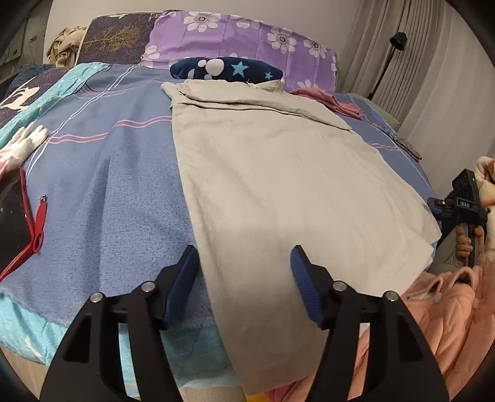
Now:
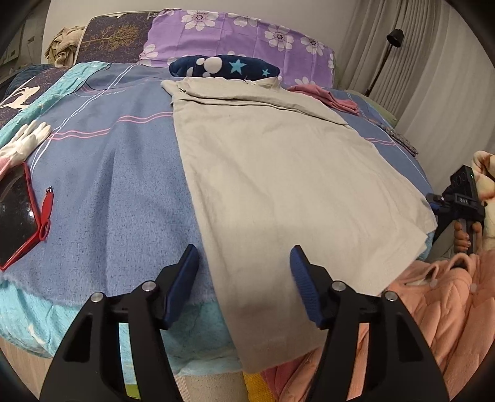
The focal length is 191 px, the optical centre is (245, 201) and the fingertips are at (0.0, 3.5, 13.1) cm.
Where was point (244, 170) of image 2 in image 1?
[246, 180]
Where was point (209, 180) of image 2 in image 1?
[209, 193]
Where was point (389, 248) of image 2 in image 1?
[394, 261]
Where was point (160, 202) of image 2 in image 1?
[156, 217]
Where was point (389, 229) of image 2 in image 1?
[395, 240]
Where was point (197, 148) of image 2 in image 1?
[196, 157]
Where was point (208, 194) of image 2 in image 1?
[208, 209]
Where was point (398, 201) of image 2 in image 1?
[403, 210]
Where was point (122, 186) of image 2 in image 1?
[117, 197]
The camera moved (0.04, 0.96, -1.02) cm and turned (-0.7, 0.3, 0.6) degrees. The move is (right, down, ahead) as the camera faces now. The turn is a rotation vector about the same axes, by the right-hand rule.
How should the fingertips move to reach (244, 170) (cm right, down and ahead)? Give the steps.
In image 1: (246, 180)
Lens distortion: small
With the camera's turn undone = (246, 180) rotated by (0.7, -0.3, -0.6) degrees = (245, 178)
Shift in y = 178 - 170 = 8 px, too small to triangulate
Depth ≈ 17.9 cm
Right of the camera = (x - centre x) * depth / focal length = (244 - 245) * 17.9 / 191 = -0.1 cm
Down from the camera = (y - centre y) * depth / focal length = (170 - 201) * 17.9 / 191 = -2.9 cm
Offset = (right, down, depth) - fingertips = (-0.1, -2.9, 17.9) - (0.0, 3.5, 13.1) = (-0.1, -6.4, 4.8) cm
Would closing now pinch that exact spot? no
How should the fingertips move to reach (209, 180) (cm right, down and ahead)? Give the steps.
In image 1: (209, 193)
Lens distortion: too large to triangulate
Depth ≈ 15.8 cm
Right of the camera = (x - centre x) * depth / focal length = (209 - 245) * 15.8 / 191 = -3.0 cm
Down from the camera = (y - centre y) * depth / focal length = (180 - 201) * 15.8 / 191 = -1.7 cm
Offset = (right, down, depth) - fingertips = (-3.0, -1.7, 15.8) - (0.0, 3.5, 13.1) = (-3.0, -5.2, 2.7) cm
Would closing now pinch that exact spot? no
